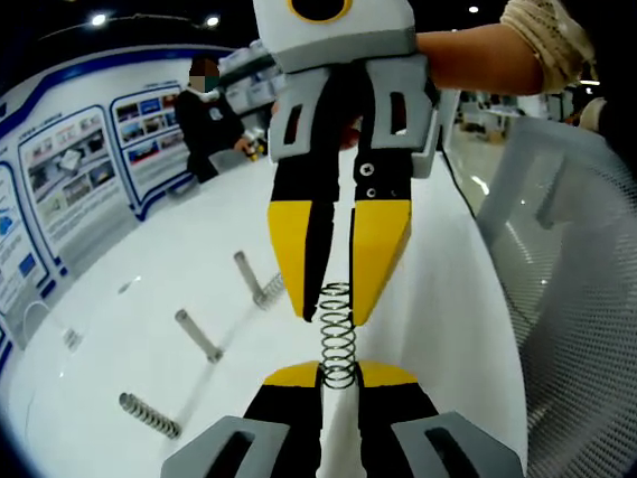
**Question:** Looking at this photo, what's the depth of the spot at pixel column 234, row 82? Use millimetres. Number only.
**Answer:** 2573

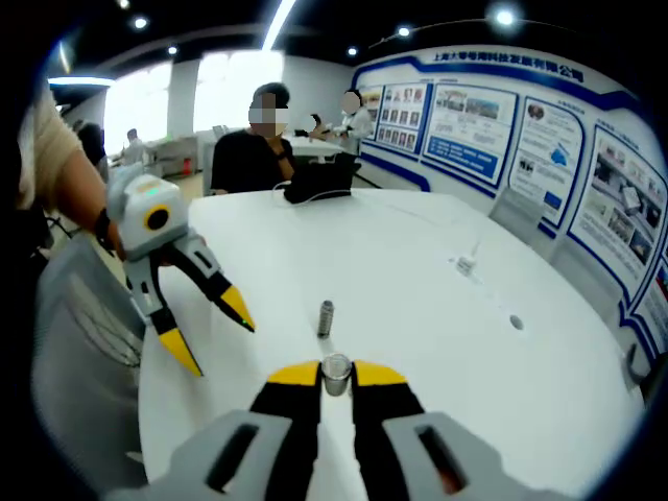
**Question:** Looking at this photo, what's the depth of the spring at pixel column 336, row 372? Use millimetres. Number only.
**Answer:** 109

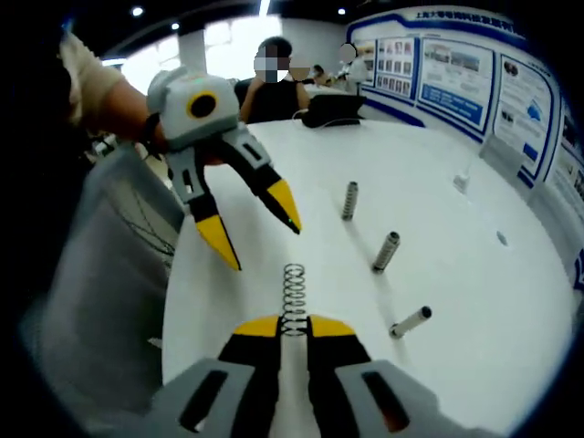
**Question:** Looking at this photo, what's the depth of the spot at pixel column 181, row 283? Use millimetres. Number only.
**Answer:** 194

